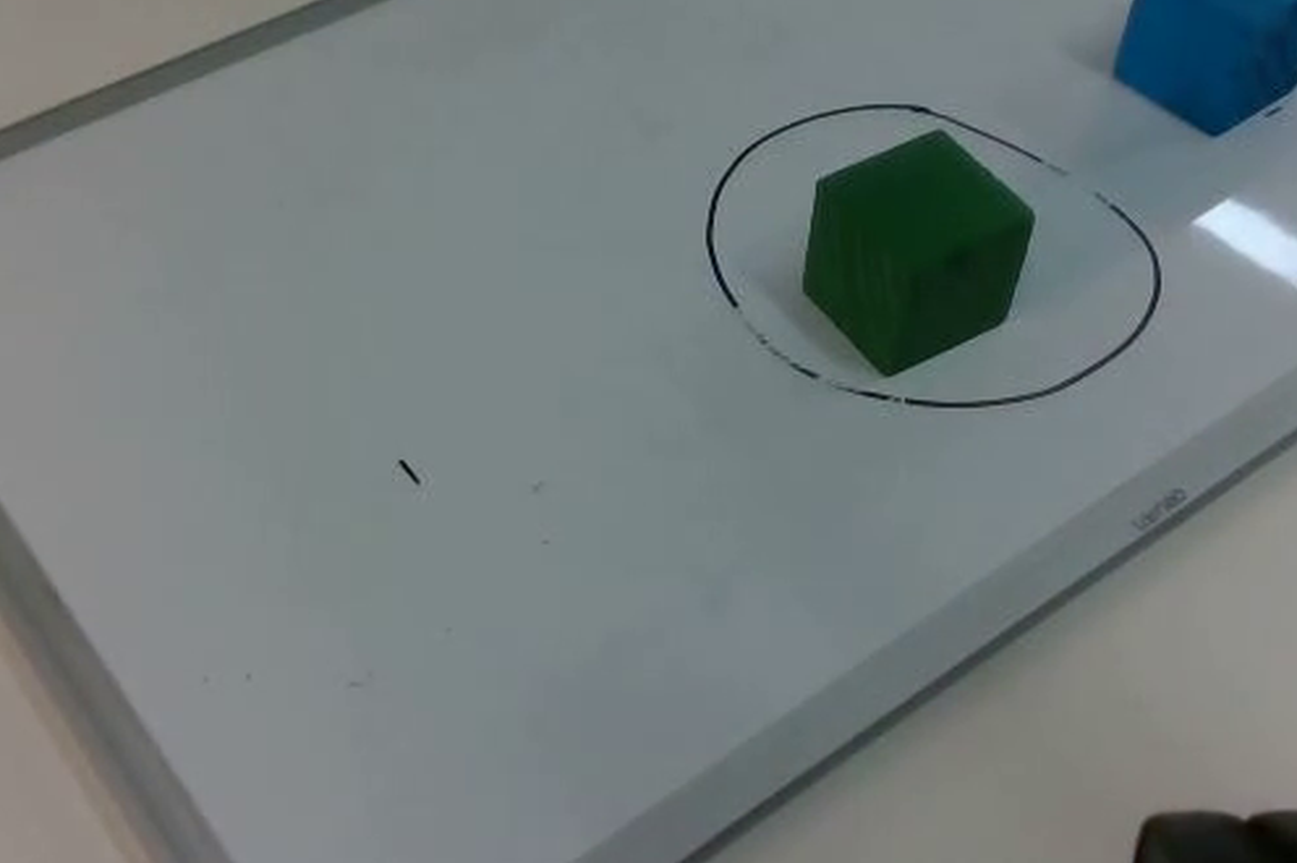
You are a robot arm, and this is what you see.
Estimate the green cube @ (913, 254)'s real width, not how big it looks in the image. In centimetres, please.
7.4 centimetres.
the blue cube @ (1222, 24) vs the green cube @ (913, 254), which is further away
The blue cube.
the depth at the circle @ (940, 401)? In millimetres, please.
513 millimetres.
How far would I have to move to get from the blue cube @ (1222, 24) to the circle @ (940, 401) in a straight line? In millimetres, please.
181 millimetres.
